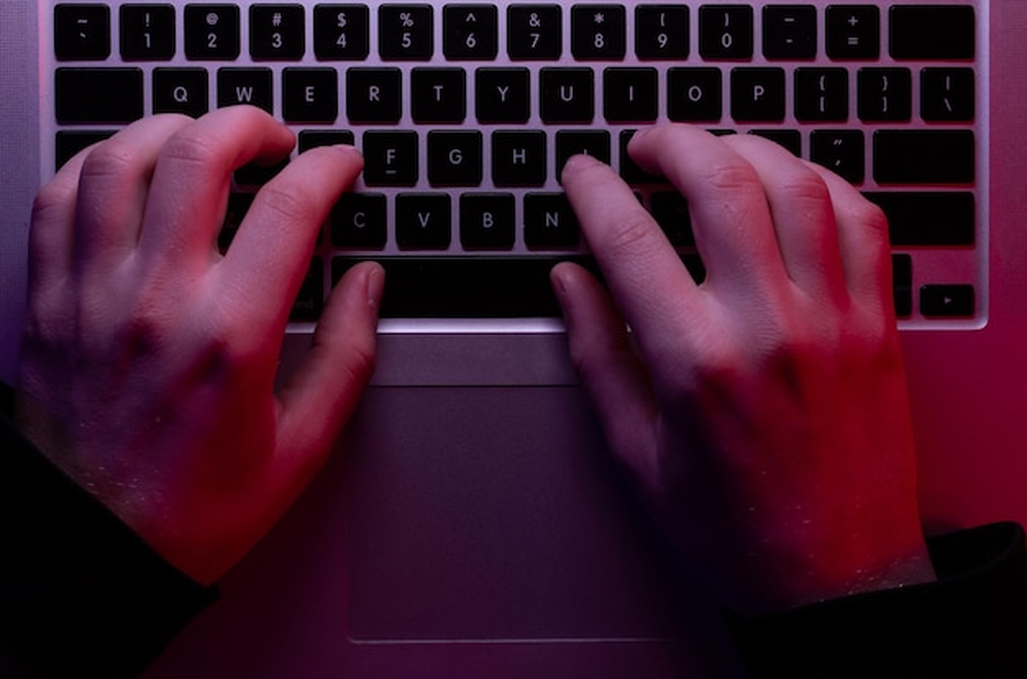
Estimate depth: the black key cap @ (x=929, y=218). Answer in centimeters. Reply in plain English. The black key cap @ (x=929, y=218) lies at roughly 40.4 centimetres from the camera.
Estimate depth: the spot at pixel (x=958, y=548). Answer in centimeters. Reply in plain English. The spot at pixel (x=958, y=548) lies at roughly 39.1 centimetres from the camera.
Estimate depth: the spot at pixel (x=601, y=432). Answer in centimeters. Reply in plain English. The spot at pixel (x=601, y=432) lies at roughly 40.6 centimetres from the camera.
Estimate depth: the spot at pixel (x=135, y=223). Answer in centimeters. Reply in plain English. The spot at pixel (x=135, y=223) lies at roughly 37.9 centimetres from the camera.
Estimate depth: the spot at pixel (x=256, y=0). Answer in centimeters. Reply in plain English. The spot at pixel (x=256, y=0) lies at roughly 39.5 centimetres from the camera.
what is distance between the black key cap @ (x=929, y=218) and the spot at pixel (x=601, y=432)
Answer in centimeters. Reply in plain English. A straight line from the black key cap @ (x=929, y=218) to the spot at pixel (x=601, y=432) would be 11.6 centimetres long.
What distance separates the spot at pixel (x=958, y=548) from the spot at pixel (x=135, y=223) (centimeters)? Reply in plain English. Taking depth into account, the spot at pixel (x=958, y=548) and the spot at pixel (x=135, y=223) are 25.1 centimetres apart.
